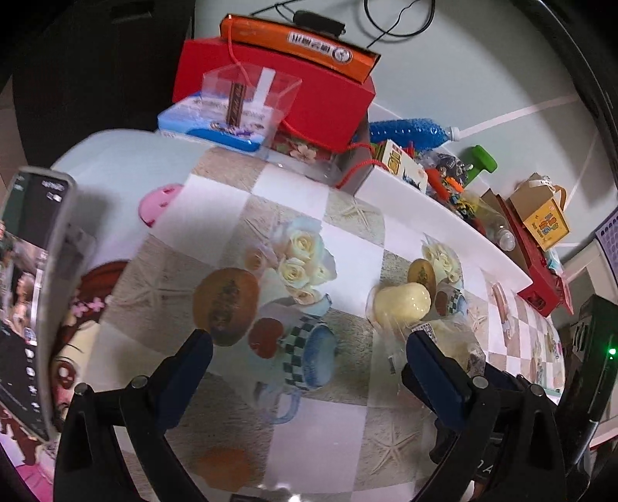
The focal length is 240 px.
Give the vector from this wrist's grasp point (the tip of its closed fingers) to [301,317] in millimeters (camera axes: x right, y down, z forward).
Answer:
(-4, 0, 26)

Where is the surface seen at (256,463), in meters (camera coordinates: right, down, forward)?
(-0.030, 0.113, 0.099)

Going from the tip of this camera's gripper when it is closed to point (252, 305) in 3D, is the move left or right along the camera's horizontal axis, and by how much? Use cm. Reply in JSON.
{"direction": "left", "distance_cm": 3.5}

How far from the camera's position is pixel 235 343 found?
13.2 centimetres

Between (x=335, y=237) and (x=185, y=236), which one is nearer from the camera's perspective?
(x=185, y=236)

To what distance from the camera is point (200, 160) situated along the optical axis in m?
0.17

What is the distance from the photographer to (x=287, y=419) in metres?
0.12

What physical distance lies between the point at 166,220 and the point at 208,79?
17.4 centimetres

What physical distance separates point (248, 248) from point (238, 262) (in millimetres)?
14

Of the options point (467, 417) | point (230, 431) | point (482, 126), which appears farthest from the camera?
point (482, 126)

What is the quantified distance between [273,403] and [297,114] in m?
0.34

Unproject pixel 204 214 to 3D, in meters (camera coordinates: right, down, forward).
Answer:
(-0.076, -0.038, 0.160)

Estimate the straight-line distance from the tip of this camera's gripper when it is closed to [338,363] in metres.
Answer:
0.04

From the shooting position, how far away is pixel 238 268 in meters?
0.15

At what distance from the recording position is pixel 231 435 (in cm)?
10.3

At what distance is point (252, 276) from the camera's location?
0.514ft

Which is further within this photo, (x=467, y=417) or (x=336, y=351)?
(x=336, y=351)

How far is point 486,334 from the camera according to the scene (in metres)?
0.22

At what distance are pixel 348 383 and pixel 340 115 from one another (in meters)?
0.32

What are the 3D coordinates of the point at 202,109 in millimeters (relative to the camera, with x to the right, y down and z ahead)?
(-130, -193, 227)

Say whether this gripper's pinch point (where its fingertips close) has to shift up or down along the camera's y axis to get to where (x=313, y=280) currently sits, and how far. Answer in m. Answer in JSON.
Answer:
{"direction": "up", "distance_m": 0.024}

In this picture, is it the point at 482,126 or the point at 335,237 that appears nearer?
the point at 335,237

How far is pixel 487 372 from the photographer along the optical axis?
0.14 m

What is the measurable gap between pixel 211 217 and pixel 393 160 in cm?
27.7

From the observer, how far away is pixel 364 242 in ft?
0.65

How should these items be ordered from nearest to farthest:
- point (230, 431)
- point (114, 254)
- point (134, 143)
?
point (230, 431) → point (114, 254) → point (134, 143)

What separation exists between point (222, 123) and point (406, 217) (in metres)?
0.24
